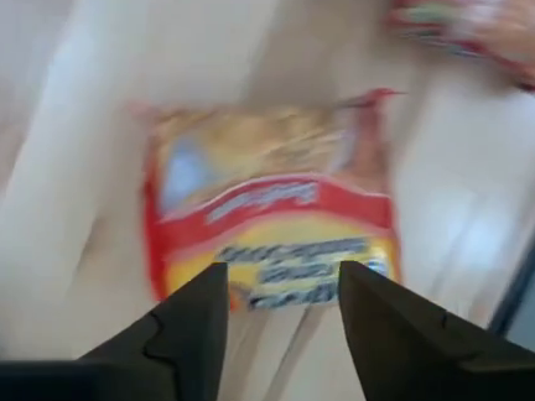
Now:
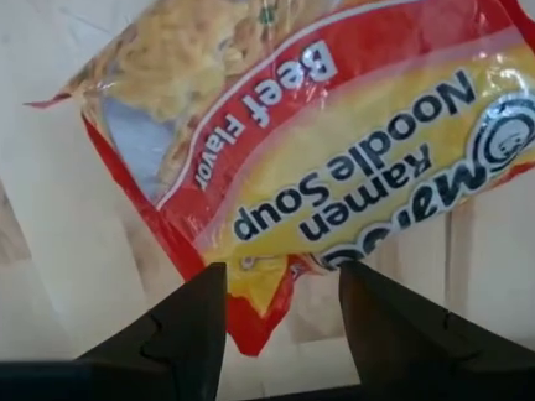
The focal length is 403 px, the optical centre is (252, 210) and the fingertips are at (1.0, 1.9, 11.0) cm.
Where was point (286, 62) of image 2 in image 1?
[295, 182]
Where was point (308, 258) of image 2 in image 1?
[249, 292]
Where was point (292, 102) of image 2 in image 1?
[285, 203]
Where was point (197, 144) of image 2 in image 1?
[225, 195]
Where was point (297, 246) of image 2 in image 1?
[248, 282]
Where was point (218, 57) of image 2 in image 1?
[260, 158]
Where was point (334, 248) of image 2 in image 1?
[265, 295]
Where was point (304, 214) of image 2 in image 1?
[262, 266]
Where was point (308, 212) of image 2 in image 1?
[265, 266]
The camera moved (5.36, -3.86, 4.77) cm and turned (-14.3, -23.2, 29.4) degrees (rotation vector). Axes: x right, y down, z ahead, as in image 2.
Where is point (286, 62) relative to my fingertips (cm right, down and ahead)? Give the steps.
Same point in image 1: (295, 182)
Lens distortion: small
Corrected for the turn = (295, 182) rotated by (14.3, 23.2, -29.4) degrees = (425, 1)
Disparity in x = 425 − 286 = 139 px
Pixels from centre = 425 − 252 = 173 px
Depth = (focal length × move right − pixels from centre × move ahead) / disparity = (403 × 5.36 − 173 × 4.77) / 139 = (2160.08 − 825.21) / 139 = 1334.87 / 139 = 9.6 cm
Right of the camera = (x − centre x) × depth / focal length = (286 − 252) × 9.6 / 403 = 0.8 cm
Down from the camera = (y − centre y) × depth / focal length = (62 − 210) × 9.6 / 403 = -3.5 cm
Offset = (right, down, depth) − fingertips = (0.8, -3.5, 9.6) − (1.0, 1.9, 11.0) = (-0.2, -5.4, -1.4) cm
Would closing now pinch that exact spot? no
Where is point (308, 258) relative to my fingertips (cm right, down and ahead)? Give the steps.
Same point in image 1: (249, 292)
Lens distortion: small
Corrected for the turn = (249, 292) rotated by (14.3, 23.2, -29.4) degrees = (432, 142)
Disparity in x = 432 − 308 = 124 px
Pixels from centre = 432 − 252 = 180 px
Depth = (focal length × move right − pixels from centre × move ahead) / disparity = (403 × 5.36 − 180 × 4.77) / 124 = (2160.08 − 858.6) / 124 = 1301.48 / 124 = 10.5 cm
Right of the camera = (x − centre x) × depth / focal length = (308 − 252) × 10.5 / 403 = 1.5 cm
Down from the camera = (y − centre y) × depth / focal length = (258 − 210) × 10.5 / 403 = 1.3 cm
Offset = (right, down, depth) − fingertips = (1.5, 1.3, 10.5) − (1.0, 1.9, 11.0) = (0.5, -0.6, -0.5) cm
Would closing now pinch that exact spot? yes
